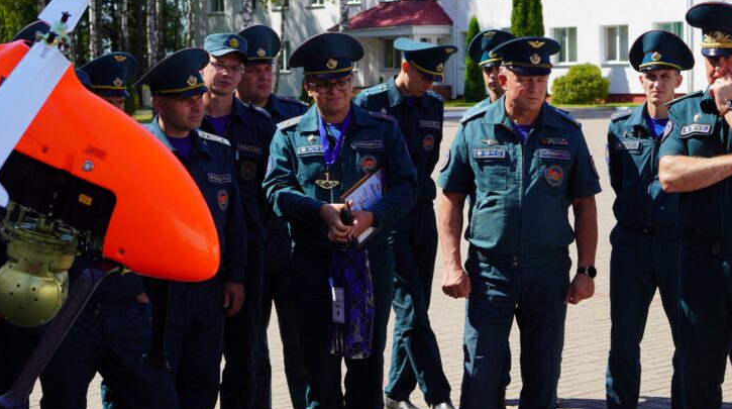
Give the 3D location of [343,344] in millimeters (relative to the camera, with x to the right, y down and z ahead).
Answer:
(-108, 684, 6090)

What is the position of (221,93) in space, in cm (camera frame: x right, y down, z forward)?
(-81, -62, 699)

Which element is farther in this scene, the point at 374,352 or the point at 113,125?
the point at 374,352

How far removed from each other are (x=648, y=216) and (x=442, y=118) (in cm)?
158

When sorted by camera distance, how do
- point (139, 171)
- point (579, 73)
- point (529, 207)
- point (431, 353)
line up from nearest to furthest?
1. point (139, 171)
2. point (529, 207)
3. point (431, 353)
4. point (579, 73)

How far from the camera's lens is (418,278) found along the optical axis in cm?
805

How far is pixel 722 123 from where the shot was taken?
5.88 meters

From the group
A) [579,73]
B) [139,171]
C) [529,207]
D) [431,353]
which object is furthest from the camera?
[579,73]

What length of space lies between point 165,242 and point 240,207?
10.8ft

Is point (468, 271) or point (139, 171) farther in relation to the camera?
point (468, 271)

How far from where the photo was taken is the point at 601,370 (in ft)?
28.8

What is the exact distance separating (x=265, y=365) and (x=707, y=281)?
2637mm

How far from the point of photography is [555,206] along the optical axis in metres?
5.98

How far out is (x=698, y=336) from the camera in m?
5.90

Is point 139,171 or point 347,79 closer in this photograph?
point 139,171

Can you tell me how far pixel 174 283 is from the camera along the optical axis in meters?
6.07

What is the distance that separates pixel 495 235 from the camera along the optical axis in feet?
19.5

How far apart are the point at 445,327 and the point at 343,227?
437 centimetres

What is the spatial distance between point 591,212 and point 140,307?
2.23 meters

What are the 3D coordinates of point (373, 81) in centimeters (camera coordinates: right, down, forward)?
(29, -517, 5265)

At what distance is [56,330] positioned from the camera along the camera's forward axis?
3.14 meters

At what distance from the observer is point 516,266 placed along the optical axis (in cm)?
593

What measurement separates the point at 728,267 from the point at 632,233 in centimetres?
176
